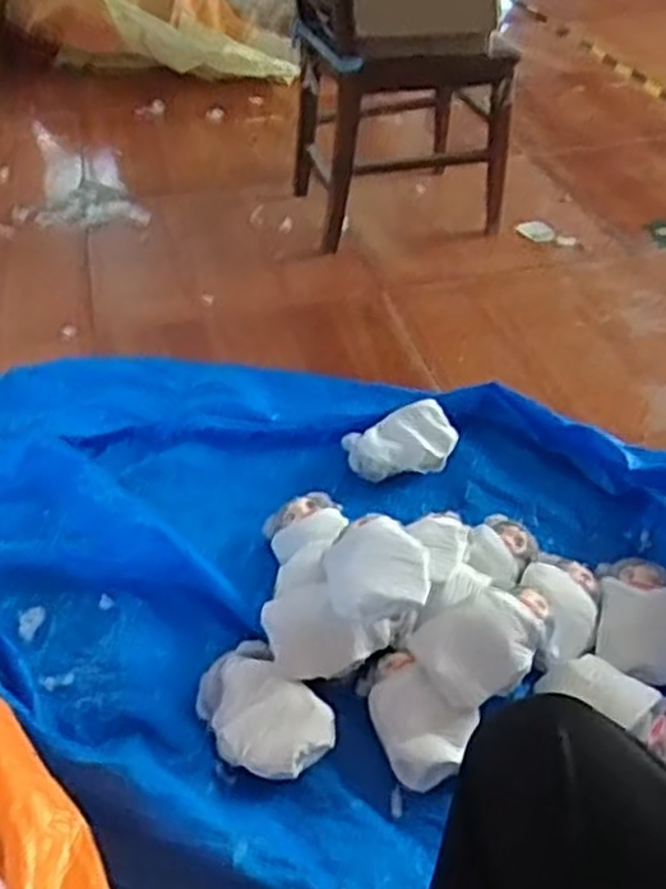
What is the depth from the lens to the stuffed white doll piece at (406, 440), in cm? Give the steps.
Edge pixels: (352, 471), (451, 422)
Real size across the line of sight: about 17.8 cm
Size in the image = sqrt((451 - 352)^2 + (471 - 422)^2) = 110 px
Focal length: about 850 px
Distance = focal length * real size / size in the image = 850 * 17.8 / 110 = 137.5 cm
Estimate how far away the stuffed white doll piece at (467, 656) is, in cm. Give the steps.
Edge pixels: (409, 652), (538, 595)
Real size across the line of sight: about 17.2 cm
Size in the image = sqrt((538 - 409)^2 + (652 - 595)^2) = 141 px
Distance = focal length * real size / size in the image = 850 * 17.2 / 141 = 103.7 cm
